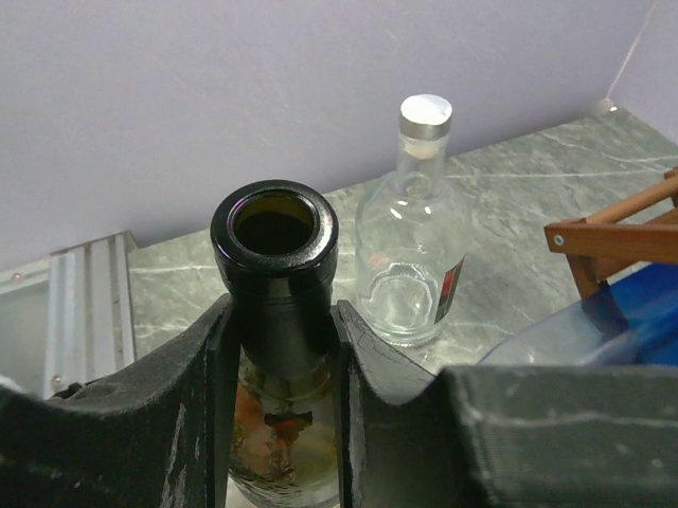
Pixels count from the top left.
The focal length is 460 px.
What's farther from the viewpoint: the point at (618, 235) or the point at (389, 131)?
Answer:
The point at (389, 131)
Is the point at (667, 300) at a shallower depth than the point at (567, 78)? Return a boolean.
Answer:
True
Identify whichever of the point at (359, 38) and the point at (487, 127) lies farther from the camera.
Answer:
The point at (487, 127)
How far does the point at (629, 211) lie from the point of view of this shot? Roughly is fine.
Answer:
335 millimeters
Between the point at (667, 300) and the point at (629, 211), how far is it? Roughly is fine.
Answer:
87 millimeters
